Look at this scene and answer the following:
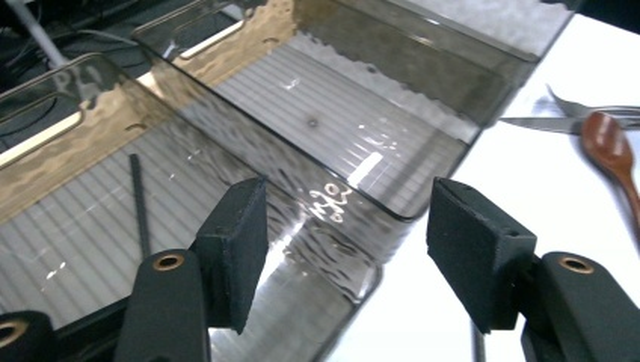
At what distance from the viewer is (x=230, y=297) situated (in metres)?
0.07

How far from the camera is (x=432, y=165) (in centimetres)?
29.0

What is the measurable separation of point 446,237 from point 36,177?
1.012 ft

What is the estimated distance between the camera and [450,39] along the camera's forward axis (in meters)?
0.27

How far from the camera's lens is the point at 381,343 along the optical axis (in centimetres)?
21.3

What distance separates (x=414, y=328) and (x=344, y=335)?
0.154ft

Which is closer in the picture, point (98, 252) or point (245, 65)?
point (98, 252)

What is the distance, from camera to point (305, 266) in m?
0.24

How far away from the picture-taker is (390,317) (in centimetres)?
22.1

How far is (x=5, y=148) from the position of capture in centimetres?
23.7

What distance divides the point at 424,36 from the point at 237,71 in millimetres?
192

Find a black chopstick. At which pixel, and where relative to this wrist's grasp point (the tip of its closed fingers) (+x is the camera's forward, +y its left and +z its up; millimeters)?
(138,204), offset (143, 153, -11)

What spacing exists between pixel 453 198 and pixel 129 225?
0.24 meters

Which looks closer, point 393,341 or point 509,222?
point 509,222

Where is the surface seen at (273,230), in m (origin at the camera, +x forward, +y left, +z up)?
(0.248, 0.035, -0.037)

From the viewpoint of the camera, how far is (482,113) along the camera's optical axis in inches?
10.70

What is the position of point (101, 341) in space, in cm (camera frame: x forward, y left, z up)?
(6.2, 4.2, -3.1)

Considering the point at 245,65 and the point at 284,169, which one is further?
the point at 245,65
